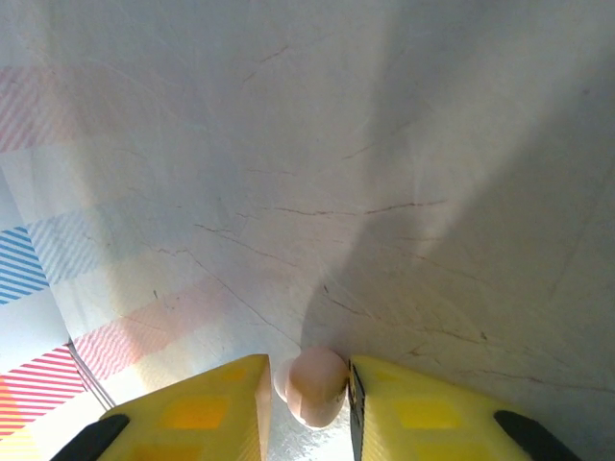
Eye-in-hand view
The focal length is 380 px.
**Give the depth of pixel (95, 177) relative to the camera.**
The depth is 185 millimetres.

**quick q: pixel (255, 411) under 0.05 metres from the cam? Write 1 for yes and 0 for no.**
0

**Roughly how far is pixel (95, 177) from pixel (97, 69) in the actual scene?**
That's roughly 61 millimetres.

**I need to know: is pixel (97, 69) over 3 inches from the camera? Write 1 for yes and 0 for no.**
1

